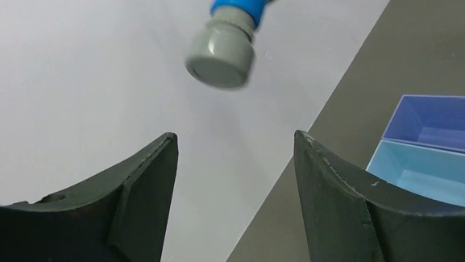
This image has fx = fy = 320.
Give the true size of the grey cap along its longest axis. approximately 4.1 cm
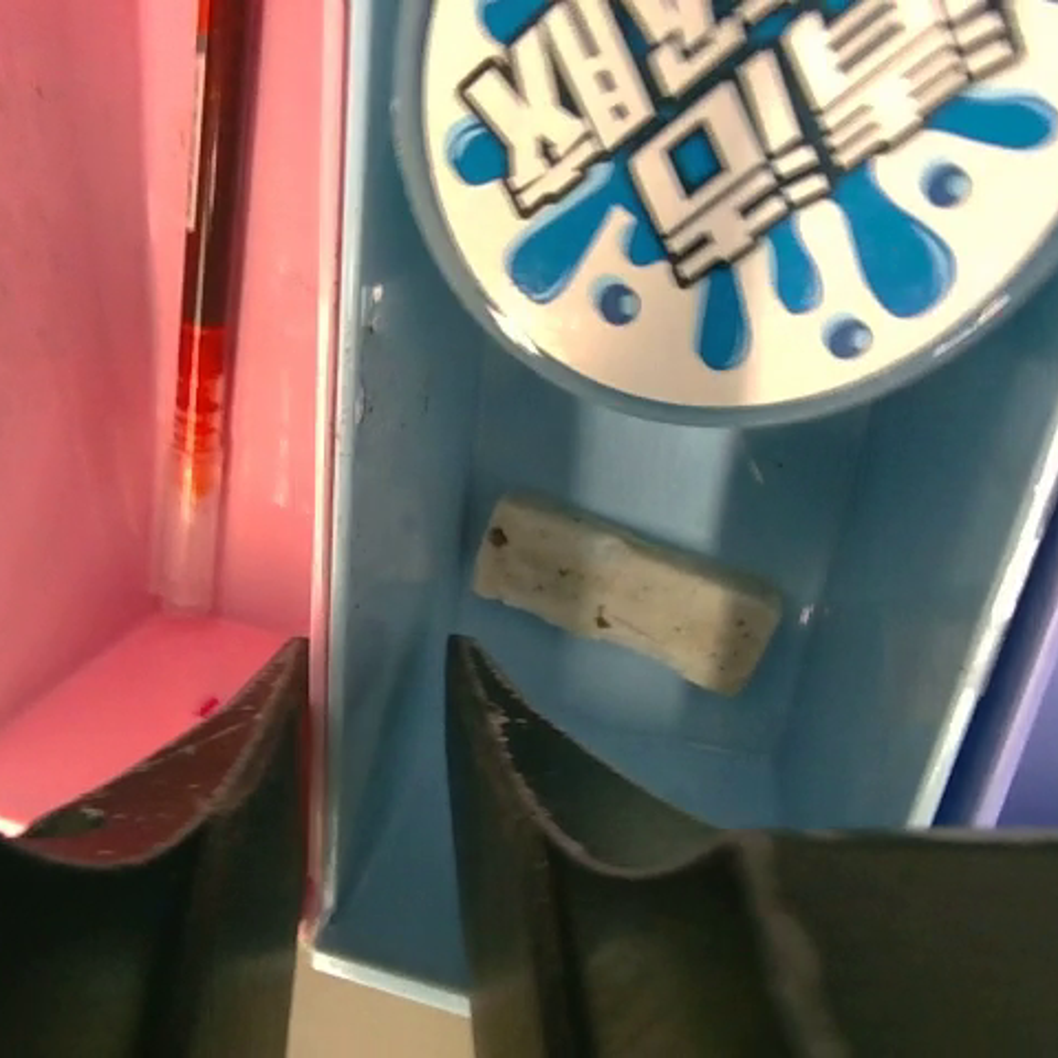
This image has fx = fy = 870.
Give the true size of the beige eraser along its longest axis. approximately 5.8 cm
